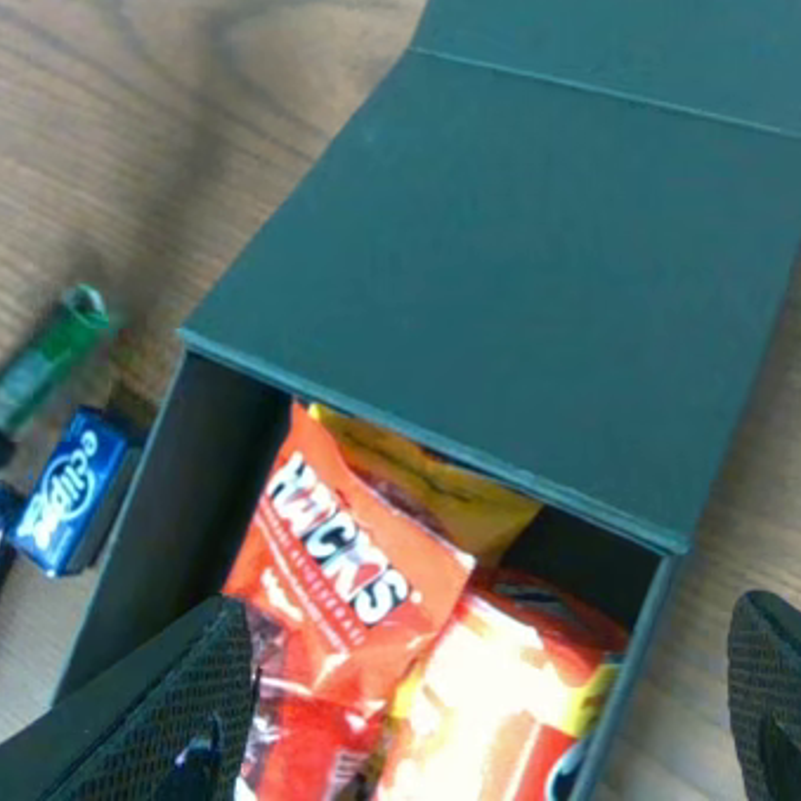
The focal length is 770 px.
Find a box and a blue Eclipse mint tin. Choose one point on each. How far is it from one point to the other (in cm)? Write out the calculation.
Box: at (504, 284), depth ≈ 28.6 cm
Blue Eclipse mint tin: at (64, 525), depth ≈ 37.0 cm
Offset across the image ≈ 23.6 cm
Depth offset = 37.0 - 28.6 = 8.4 cm
Straight-line distance = √(offset across the image² + depth offset²) = √(23.6² + 8.4²) = 25.1 cm
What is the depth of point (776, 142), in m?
0.309
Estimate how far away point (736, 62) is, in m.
0.323
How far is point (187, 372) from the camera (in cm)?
29.6
